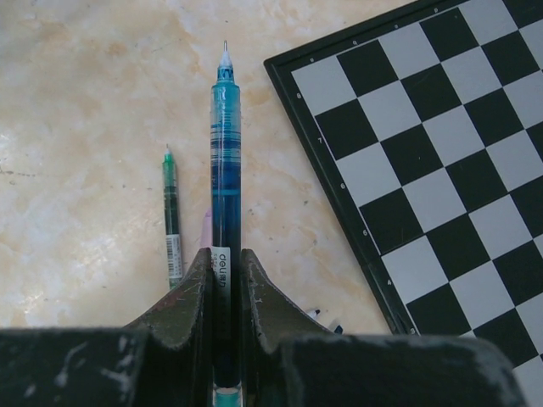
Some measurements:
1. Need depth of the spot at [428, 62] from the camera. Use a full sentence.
Seen from the camera, the spot at [428, 62] lies at a depth of 28.1 cm.
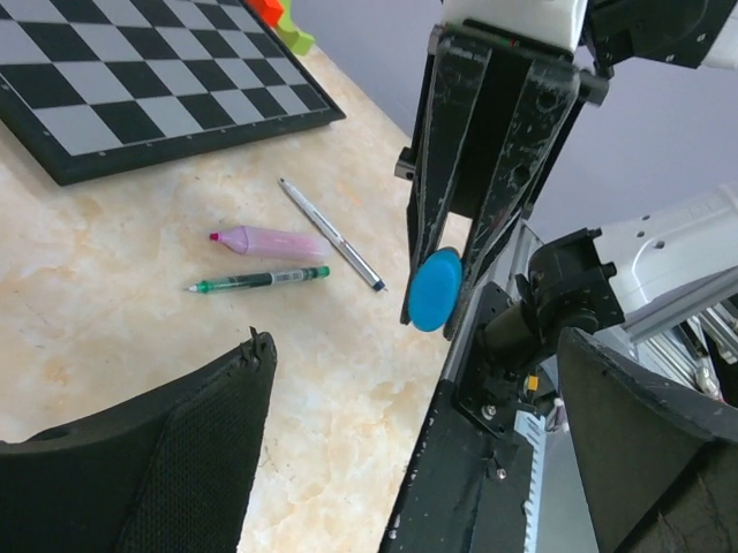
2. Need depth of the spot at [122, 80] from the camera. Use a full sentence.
Seen from the camera, the spot at [122, 80] lies at a depth of 37.8 cm.
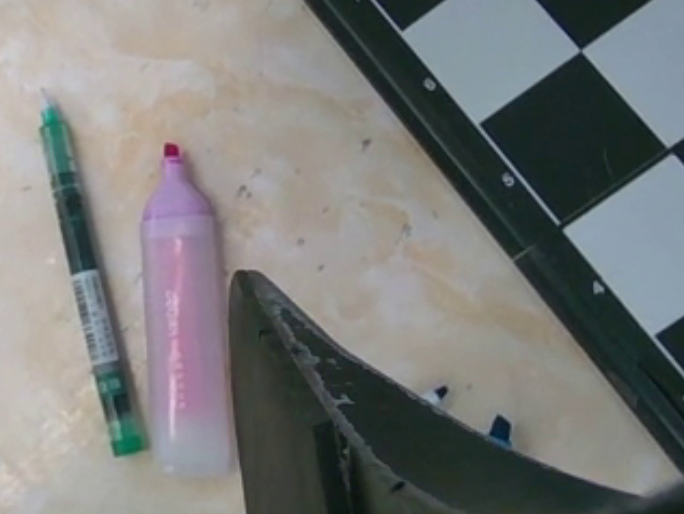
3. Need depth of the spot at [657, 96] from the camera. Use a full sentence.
Seen from the camera, the spot at [657, 96] lies at a depth of 28.0 cm.
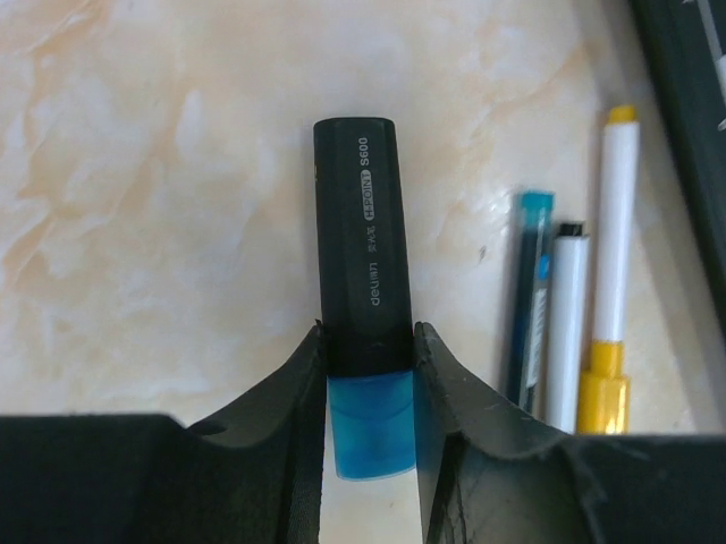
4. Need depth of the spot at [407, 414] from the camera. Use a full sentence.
Seen from the camera, the spot at [407, 414] lies at a depth of 14.3 cm.
